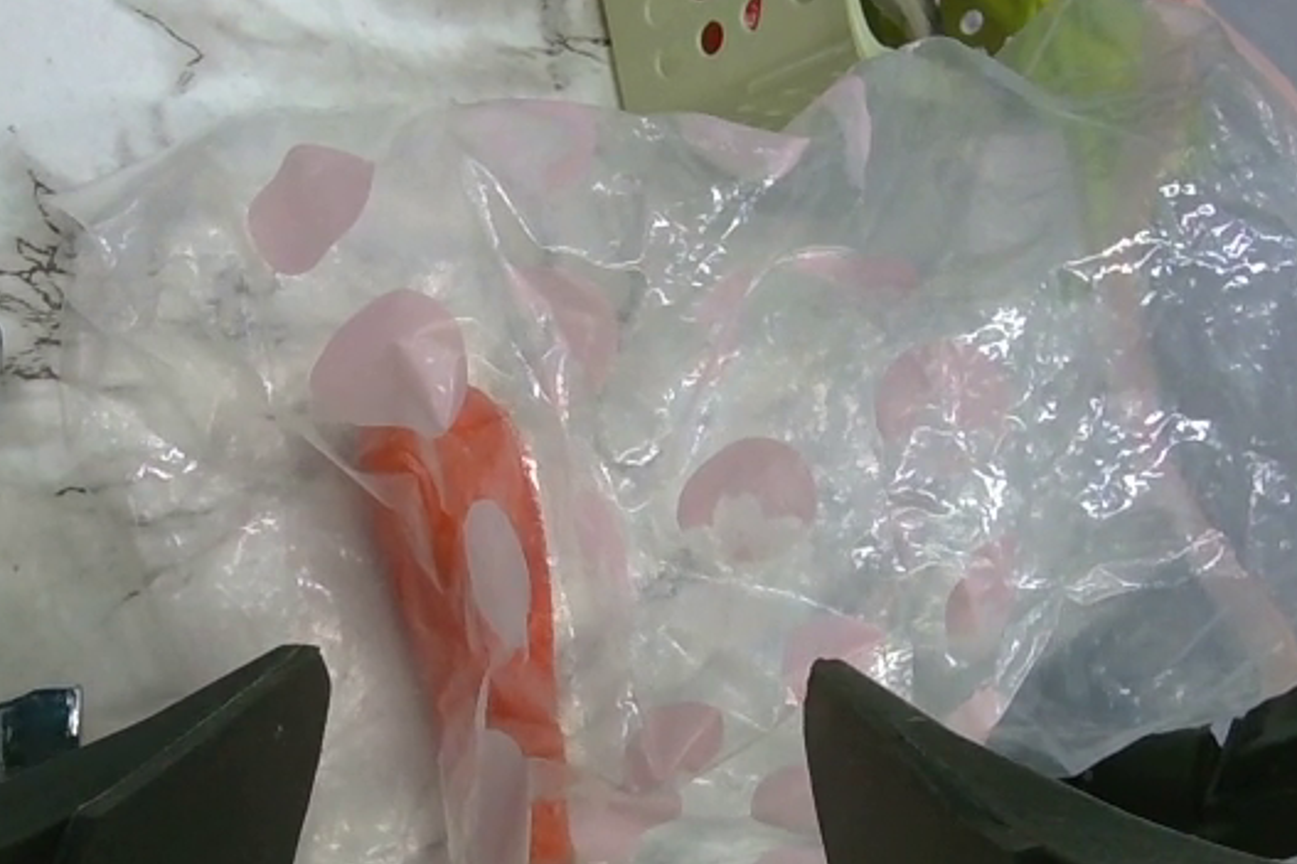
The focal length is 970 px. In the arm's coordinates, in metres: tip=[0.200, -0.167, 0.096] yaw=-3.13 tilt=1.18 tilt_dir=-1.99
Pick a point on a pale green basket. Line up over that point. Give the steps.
Pale green basket: pixel (729, 38)
Where the gripper would land: (515, 682)
Error right in the picture ≈ 0.094 m
Error up in the picture ≈ 0.172 m
Picture right, in the arm's axes = (cos(yaw), sin(yaw)) = (cos(-3.13), sin(-3.13)) = (-1.000, -0.012)
Picture up, in the arm's axes = (-sin(yaw), cos(yaw)) = (0.012, -1.000)
Move = error right · picture right + error up · picture up = 0.094 · (-1.000, -0.012) + 0.172 · (0.012, -1.000) = (-0.092, -0.173) m
New position = tip + move = (0.200, -0.167) + (-0.092, -0.173) = (0.108, -0.340) m
Distance to move = √((-0.092)² + (-0.173)²) = 0.196 m
Lined up already (within 0.02 m)? 0.196 ≥ 0.02, so no
